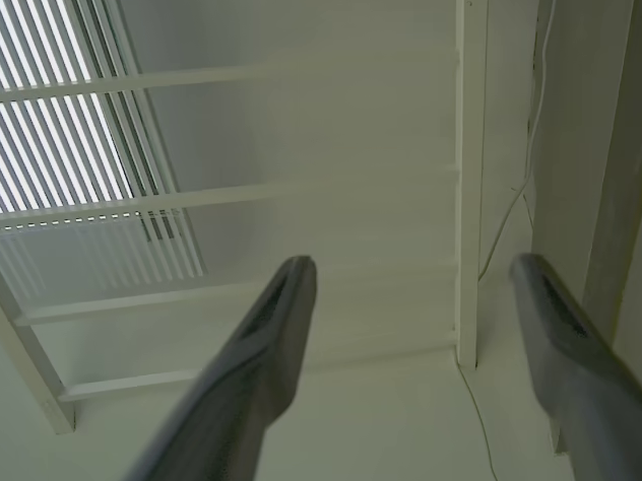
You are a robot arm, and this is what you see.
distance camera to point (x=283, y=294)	0.10m.
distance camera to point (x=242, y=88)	0.99m.
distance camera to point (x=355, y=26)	0.94m.
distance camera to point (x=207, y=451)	0.07m.
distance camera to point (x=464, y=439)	1.01m.
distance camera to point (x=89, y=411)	1.09m.
